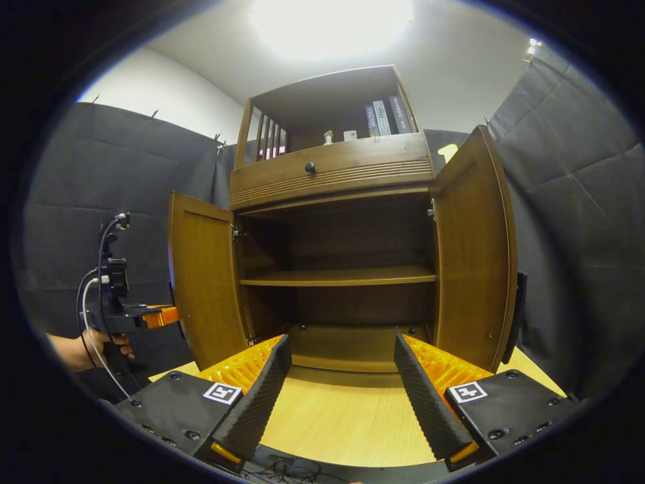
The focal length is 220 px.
> Which is closest to the camera between the spot at (x=252, y=393) and the spot at (x=313, y=119)?
The spot at (x=252, y=393)
> The spot at (x=279, y=203) and the spot at (x=389, y=169): which is further from the camera?
The spot at (x=279, y=203)
> Estimate how far from the lens the spot at (x=292, y=188) is. Report lengths in centimeters.
53.1 cm
> Find the distance between the spot at (x=313, y=119) and the spot at (x=217, y=353). Report lengths in centimeters.
108.6 cm
> Find the distance between the spot at (x=279, y=203) and the spot at (x=353, y=158). Report lengths in centimeters.
22.7 cm
> Find the distance between the spot at (x=217, y=353) and the camera. Report lengths in centimeters.
43.9 cm
> How far away does the spot at (x=353, y=158) sit from the point where this was shot? Report lengths in centimeters.
48.5 cm
